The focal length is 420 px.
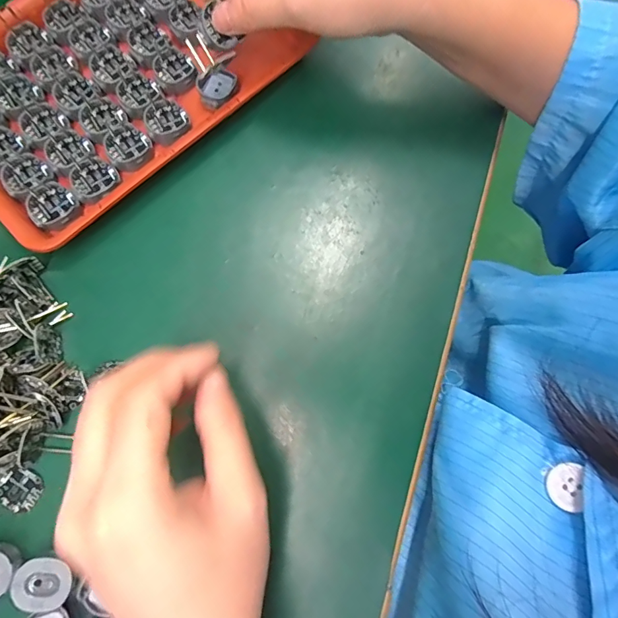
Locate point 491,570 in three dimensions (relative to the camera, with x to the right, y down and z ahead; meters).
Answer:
(0.072, 0.103, 0.167)

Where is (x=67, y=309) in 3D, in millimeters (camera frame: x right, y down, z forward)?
(-149, 1, 260)

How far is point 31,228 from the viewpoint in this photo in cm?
25.5

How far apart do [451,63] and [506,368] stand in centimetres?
18.4

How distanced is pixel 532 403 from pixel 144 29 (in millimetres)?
337

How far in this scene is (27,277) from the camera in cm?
25.7

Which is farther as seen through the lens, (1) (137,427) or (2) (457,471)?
(2) (457,471)

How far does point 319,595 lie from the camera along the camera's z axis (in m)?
0.241

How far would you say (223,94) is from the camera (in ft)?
0.940

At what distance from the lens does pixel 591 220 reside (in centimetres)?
25.2

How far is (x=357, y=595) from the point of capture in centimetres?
24.6

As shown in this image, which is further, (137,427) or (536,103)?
(536,103)

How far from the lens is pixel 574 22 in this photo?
22.5 cm

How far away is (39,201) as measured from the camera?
0.862 ft

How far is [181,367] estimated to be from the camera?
0.166m

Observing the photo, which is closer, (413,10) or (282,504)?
(413,10)

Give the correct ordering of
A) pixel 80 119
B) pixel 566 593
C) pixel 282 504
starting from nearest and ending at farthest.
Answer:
pixel 566 593
pixel 282 504
pixel 80 119

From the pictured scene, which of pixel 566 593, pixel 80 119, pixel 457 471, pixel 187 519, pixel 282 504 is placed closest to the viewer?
pixel 187 519

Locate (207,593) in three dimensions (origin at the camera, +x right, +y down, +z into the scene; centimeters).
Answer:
(-3.4, 9.5, 14.1)

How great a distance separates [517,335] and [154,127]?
0.847 feet

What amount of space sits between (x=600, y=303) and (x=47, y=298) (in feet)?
0.993

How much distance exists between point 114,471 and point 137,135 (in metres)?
0.221

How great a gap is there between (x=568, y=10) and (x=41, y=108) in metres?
0.319
